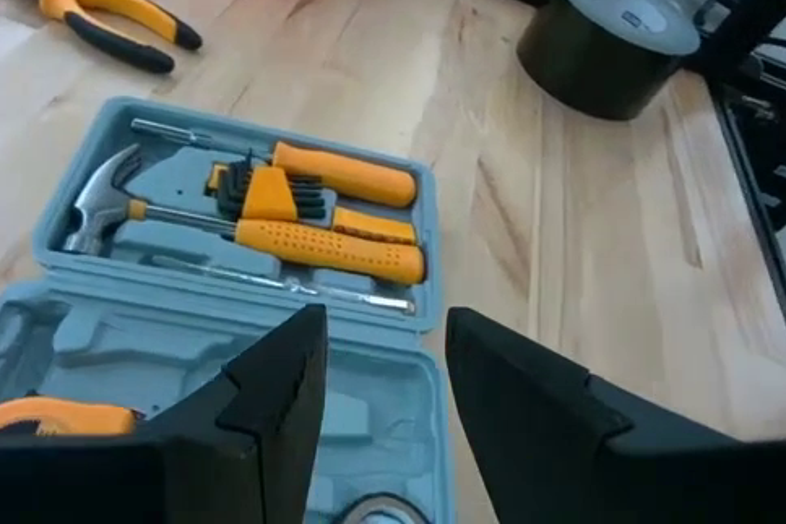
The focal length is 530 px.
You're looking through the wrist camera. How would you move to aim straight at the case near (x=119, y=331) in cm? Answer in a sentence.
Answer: In the wrist camera view, aligning the jaws with the case near (x=119, y=331) takes a move of 11.2 centimeters left and 6.3 centimeters down.
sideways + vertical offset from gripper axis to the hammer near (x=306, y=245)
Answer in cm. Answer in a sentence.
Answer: The sideways and vertical offset from the gripper's axis to the hammer near (x=306, y=245) is 3.4 centimeters left and 4.5 centimeters down.
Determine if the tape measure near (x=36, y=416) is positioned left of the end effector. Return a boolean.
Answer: true
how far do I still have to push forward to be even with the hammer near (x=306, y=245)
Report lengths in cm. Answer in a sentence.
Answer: The fingertips would come level with the hammer near (x=306, y=245) after a forward move of 16.6 centimeters.
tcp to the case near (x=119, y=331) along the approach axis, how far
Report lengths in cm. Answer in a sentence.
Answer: Only counting the approach direction, the case near (x=119, y=331) is forward of the fingertip plane by 10.7 centimeters.
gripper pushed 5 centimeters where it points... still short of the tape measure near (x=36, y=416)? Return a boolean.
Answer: true
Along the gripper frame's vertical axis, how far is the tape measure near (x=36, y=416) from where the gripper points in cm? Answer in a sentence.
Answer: In gripper coordinates, the vertical delta from the gripper's pointing axis to the tape measure near (x=36, y=416) is 7.4 centimeters down.
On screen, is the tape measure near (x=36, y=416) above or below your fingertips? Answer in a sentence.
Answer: The tape measure near (x=36, y=416) appears below the fingertips in the photo.
